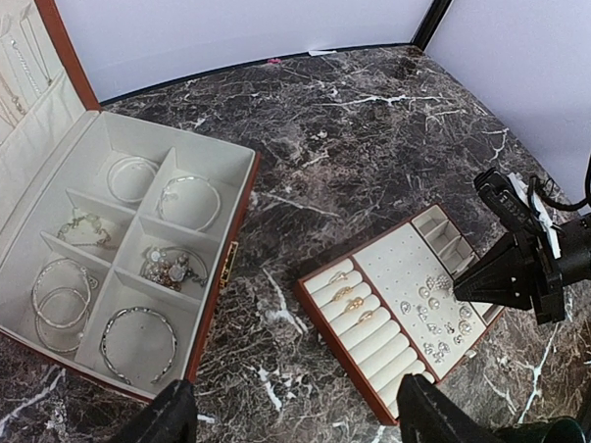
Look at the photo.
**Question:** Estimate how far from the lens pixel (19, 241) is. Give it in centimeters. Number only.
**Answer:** 20.8

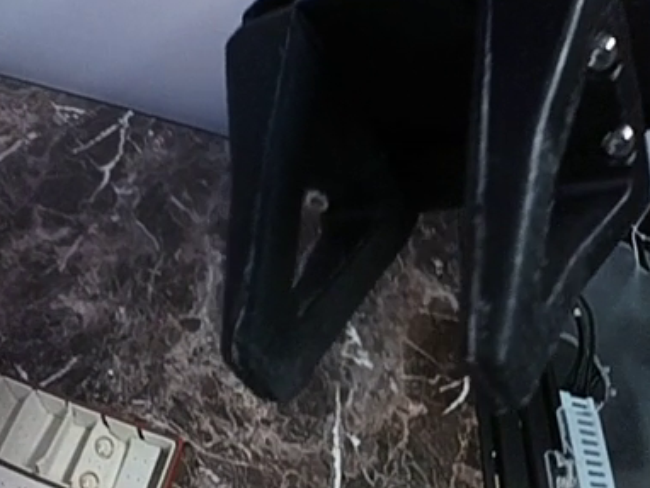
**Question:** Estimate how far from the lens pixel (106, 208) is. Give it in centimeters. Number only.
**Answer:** 52.0

